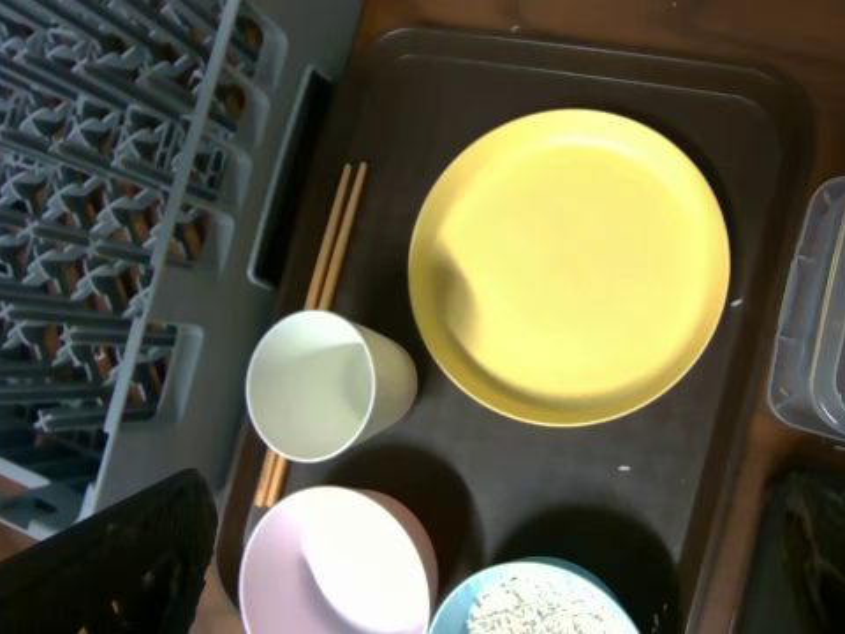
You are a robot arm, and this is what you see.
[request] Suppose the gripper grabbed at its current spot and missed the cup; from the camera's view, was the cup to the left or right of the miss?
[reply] left
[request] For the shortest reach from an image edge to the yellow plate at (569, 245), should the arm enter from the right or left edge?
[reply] right
